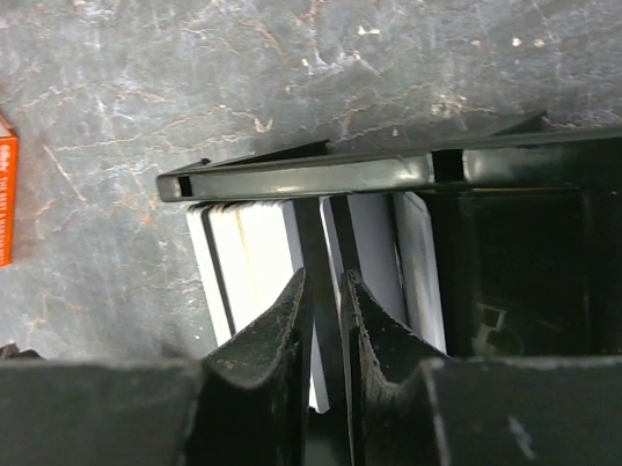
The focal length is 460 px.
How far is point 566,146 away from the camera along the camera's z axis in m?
0.080

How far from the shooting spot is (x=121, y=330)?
0.389 metres

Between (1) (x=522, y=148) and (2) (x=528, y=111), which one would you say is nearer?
(1) (x=522, y=148)

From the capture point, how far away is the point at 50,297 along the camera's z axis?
46.4 cm

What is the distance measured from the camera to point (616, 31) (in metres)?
0.131

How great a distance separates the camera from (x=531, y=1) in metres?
0.142

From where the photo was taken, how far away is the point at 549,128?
15.0 centimetres

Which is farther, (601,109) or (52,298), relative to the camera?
(52,298)

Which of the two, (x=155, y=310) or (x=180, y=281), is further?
(x=155, y=310)

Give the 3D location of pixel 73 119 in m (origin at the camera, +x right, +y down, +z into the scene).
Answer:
(-0.173, -0.083, 0.335)

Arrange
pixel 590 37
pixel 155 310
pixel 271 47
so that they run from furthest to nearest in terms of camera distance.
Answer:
1. pixel 155 310
2. pixel 271 47
3. pixel 590 37

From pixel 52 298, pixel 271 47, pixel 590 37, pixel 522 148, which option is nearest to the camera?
pixel 522 148

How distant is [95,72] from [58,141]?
87 millimetres

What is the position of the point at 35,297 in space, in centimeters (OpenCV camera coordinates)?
(-28.9, 6.8, 48.8)

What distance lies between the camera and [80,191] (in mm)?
361

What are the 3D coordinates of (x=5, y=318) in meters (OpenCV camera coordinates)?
(-0.374, 0.105, 0.571)

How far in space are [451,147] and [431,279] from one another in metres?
0.077

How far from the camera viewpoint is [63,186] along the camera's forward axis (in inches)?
14.82

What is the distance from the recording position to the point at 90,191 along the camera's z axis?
351mm

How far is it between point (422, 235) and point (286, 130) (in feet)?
0.305

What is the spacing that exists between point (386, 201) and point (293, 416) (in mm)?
115

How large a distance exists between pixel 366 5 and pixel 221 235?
0.353 ft
